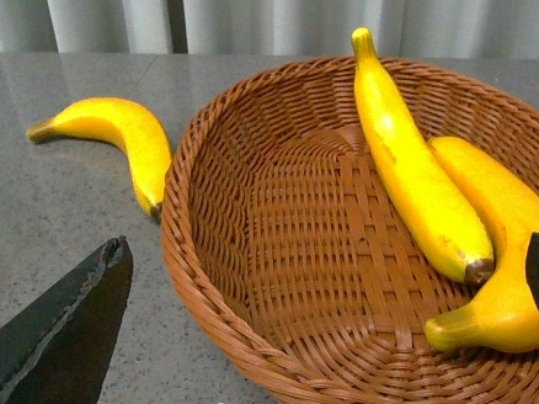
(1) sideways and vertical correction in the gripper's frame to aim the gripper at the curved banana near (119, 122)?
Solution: left: 138 mm, down: 124 mm
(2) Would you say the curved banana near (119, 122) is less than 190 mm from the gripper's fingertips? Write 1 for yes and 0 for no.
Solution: 0
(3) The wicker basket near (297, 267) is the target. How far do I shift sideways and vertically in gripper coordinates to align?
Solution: right: 5 mm, down: 148 mm
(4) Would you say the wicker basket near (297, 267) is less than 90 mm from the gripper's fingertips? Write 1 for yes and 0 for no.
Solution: 0
